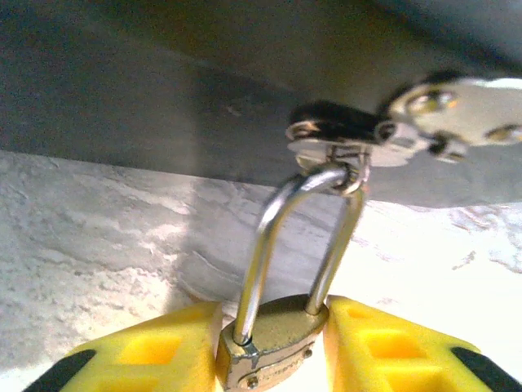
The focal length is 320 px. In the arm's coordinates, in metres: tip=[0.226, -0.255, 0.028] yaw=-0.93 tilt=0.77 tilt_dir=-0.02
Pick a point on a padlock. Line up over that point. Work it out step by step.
Padlock: at (259, 353)
Spot straight below the gripper: (269, 317)
Offset right in the image ≈ -0.012 m
Offset up in the image ≈ -0.003 m
Image right, in the arm's axes = (cos(yaw), sin(yaw)) = (cos(-0.93), sin(-0.93)) = (0.598, -0.802)
Image up, in the arm's axes = (-sin(yaw), cos(yaw)) = (0.802, 0.598)
Move = offset right × image right + offset up × image up = -0.012 × (0.598, -0.802) + (-0.003) × (0.802, 0.598) = (-0.010, 0.008) m
Target = tip + move = (0.226, -0.255) + (-0.010, 0.008) = (0.216, -0.247) m
Length of the move = √((-0.010)² + 0.008²) = 0.013 m
Lined up already (within 0.02 m)? 0.013 < 0.02, so yes
